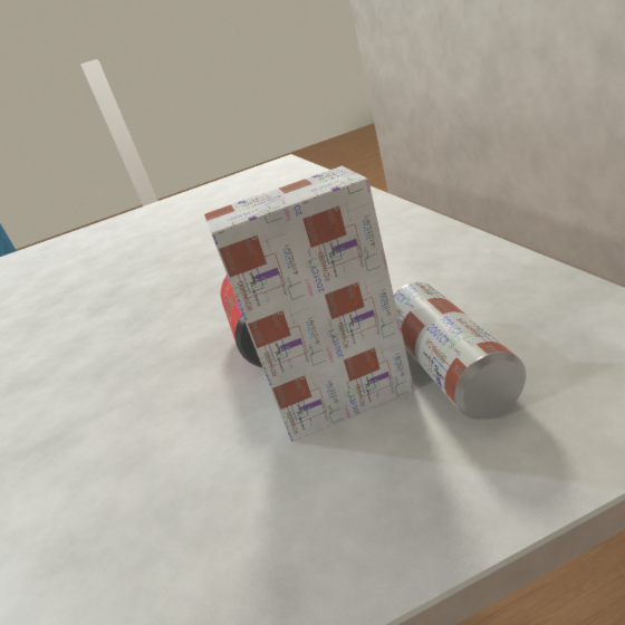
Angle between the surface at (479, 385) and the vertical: 0°
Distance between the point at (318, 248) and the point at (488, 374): 13.8 cm
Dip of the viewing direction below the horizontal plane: 28°
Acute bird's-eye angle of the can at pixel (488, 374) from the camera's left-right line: 75°
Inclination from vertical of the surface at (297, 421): 0°
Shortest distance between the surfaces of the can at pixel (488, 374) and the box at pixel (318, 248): 0.9 cm
